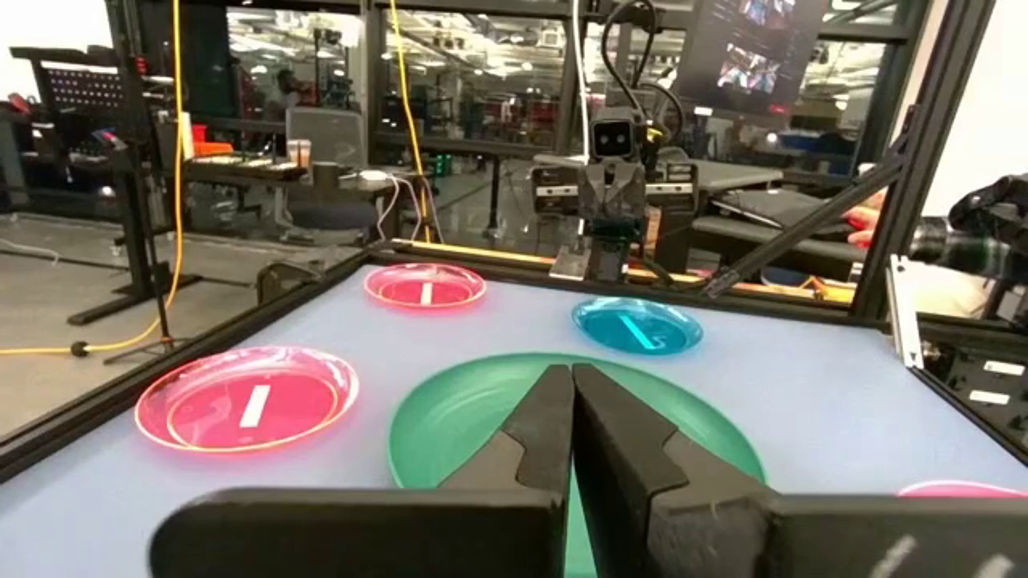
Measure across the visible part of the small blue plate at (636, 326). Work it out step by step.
Real span ≈ 15.0 cm
Edges: (572, 311), (699, 340)
Span in pixels = sqrt((699 - 572)^2 + (340 - 311)^2) = 130 px
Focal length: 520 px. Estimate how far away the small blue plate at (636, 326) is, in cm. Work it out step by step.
Depth = focal length * real span / span in pixels = 520 * 15.0 / 130 = 60.0 cm
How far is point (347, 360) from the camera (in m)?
0.50
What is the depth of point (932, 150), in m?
0.61
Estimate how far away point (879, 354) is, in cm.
61.7
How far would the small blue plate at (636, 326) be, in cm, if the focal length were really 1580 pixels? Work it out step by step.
Depth = focal length * real span / span in pixels = 1580 * 15.0 / 130 = 182.3 cm
